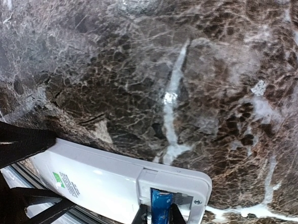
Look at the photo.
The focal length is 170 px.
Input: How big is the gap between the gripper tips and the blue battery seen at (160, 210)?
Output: 14mm, roughly.
